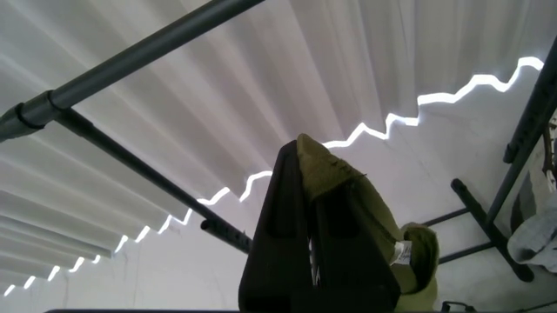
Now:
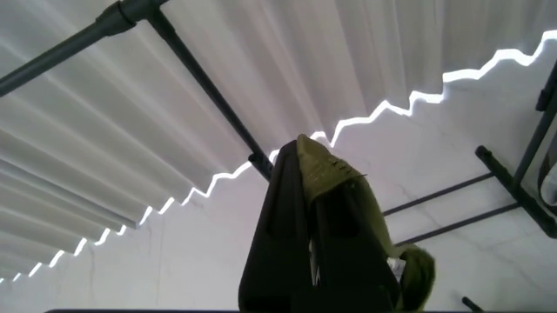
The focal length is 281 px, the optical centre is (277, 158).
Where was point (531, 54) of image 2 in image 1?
[507, 80]
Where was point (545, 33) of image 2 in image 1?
[520, 59]
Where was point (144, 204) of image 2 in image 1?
[118, 234]
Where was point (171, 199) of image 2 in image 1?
[147, 228]
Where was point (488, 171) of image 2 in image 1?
[463, 206]
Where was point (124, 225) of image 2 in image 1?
[98, 254]
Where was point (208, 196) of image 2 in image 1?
[185, 223]
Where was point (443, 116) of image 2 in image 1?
[420, 142]
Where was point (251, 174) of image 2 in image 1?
[229, 201]
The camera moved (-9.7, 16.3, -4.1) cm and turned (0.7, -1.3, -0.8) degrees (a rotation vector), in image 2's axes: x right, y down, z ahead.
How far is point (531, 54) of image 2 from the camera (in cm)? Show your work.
Same point in image 1: (507, 80)
Lens distortion: small
Corrected for the turn = (507, 80) rotated by (-0.7, 1.3, 0.8) degrees = (518, 86)
Disparity in y = 86 - 54 = 32 px
Pixels from centre = 86 - 158 = -72 px
Depth = (focal length · move down - pixels from centre · move ahead) / disparity = (281 · 16.3 - (-72) · (-4.1)) / 32 = (4580.3 - 295.2) / 32 = 4285.1 / 32 = 133.9 cm
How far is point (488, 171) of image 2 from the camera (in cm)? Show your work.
Same point in image 1: (463, 206)
Lens distortion: small
Corrected for the turn = (463, 206) rotated by (-0.7, 1.3, 0.8) degrees = (472, 213)
Disparity in y = 213 - 171 = 42 px
Pixels from centre = 213 - 158 = 55 px
Depth = (focal length · move down - pixels from centre · move ahead) / disparity = (281 · 16.3 - 55 · (-4.1)) / 42 = (4580.3 - (-225.5)) / 42 = 4805.8 / 42 = 114.4 cm
